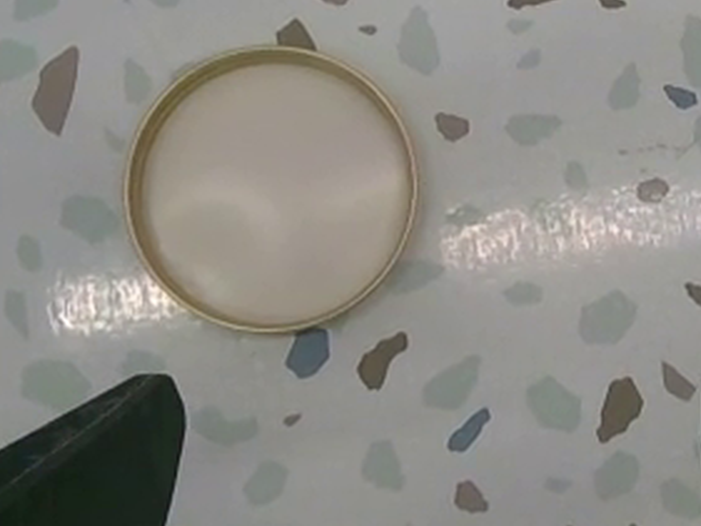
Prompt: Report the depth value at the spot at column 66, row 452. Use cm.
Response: Roughly 11.5 cm.

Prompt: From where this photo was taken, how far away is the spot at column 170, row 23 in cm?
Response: Around 31.1 cm.

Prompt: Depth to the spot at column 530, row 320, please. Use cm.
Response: Its depth is about 29.4 cm.

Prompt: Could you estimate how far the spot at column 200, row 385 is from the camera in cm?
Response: About 30.1 cm from the camera.

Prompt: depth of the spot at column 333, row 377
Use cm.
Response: I'd estimate 29.8 cm.

